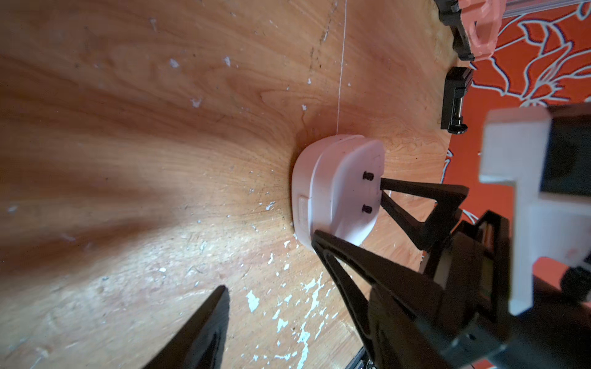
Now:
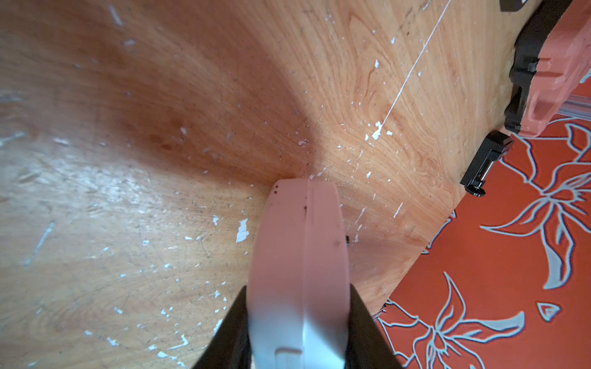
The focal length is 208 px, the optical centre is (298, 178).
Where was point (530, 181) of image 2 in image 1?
[506, 92]
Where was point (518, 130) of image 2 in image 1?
[473, 57]
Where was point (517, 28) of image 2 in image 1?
out of view
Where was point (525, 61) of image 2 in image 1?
[447, 4]
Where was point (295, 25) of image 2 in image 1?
[215, 136]
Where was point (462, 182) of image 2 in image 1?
[442, 127]
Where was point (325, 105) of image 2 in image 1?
[274, 167]
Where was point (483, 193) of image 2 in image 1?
[465, 128]
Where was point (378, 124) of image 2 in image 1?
hidden
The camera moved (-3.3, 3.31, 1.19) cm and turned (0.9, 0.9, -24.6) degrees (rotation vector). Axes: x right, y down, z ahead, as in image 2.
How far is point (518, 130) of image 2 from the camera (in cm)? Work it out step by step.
Match in image 1: (473, 57)
Lens distortion: small, but non-square pixels can throw off triangulation
Depth ~ 41.2 cm
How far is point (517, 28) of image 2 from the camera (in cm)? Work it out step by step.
Match in image 1: out of view, so can't triangulate
Depth ~ 25.4 cm
